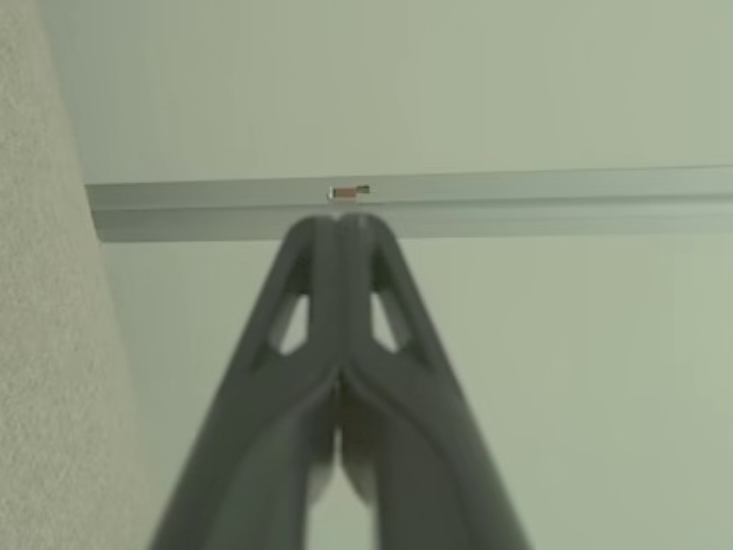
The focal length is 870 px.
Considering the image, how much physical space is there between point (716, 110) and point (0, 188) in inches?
23.46

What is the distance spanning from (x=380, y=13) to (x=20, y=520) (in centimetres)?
48.3

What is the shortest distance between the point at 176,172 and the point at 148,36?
0.130 m

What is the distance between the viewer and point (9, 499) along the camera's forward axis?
0.333m

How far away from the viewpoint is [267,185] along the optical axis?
0.779m

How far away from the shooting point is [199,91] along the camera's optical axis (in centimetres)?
72.0

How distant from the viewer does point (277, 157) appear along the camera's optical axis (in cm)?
76.0

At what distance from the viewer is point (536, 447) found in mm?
982

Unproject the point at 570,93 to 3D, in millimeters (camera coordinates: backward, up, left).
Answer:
(-724, 153, -170)

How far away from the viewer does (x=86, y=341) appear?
1.426 ft

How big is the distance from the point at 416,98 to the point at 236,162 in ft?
0.552

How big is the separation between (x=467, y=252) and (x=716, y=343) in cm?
27.3

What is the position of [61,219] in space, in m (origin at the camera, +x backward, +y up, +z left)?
(-0.399, 0.027, 0.143)

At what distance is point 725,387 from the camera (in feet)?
3.038

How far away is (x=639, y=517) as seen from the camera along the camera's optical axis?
1049mm

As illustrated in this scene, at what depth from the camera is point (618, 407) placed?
37.15 inches

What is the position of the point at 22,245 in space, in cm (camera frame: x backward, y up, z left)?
(-35.1, 1.2, 14.3)

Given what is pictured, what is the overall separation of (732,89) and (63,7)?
0.549 meters
